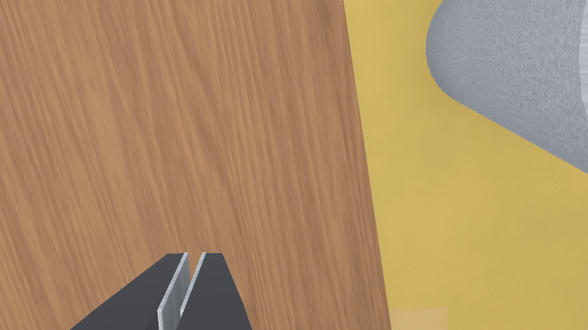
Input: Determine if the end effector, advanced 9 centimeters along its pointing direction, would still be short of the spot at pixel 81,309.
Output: No
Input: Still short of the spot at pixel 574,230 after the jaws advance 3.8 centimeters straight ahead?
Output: Yes
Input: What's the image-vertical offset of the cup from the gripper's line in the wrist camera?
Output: 6.5 centimeters up
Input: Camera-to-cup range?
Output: 8.3 centimeters
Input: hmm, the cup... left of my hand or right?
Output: Right
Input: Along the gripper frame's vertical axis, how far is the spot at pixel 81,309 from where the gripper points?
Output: 4.1 centimeters down
